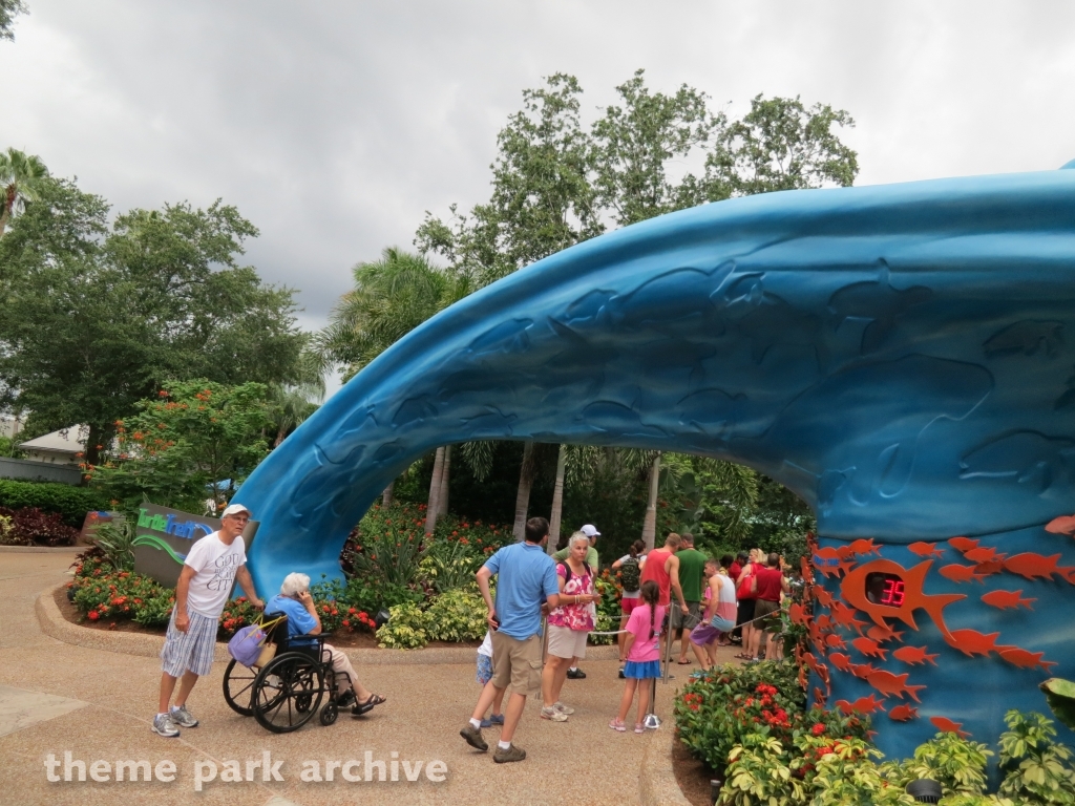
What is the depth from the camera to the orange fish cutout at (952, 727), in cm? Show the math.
Edge pixels: (930, 721), (967, 732)
Real size parallel to the image plane ≈ 22.3 cm
Size in pixels = √((967 - 930)² + (732 - 721)²) = 39 px
Focal length ≈ 820 px
Distance = focal length × real size / size in pixels = 820 × 22.3 / 39 = 468.9 cm
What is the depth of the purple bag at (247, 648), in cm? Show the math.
Edge pixels: (259, 625), (236, 661)
Real size parallel to the image plane ≈ 28.3 cm
Size in pixels = √((259 - 236)² + (661 - 625)²) = 43 px
Distance = focal length × real size / size in pixels = 820 × 28.3 / 43 = 539.7 cm
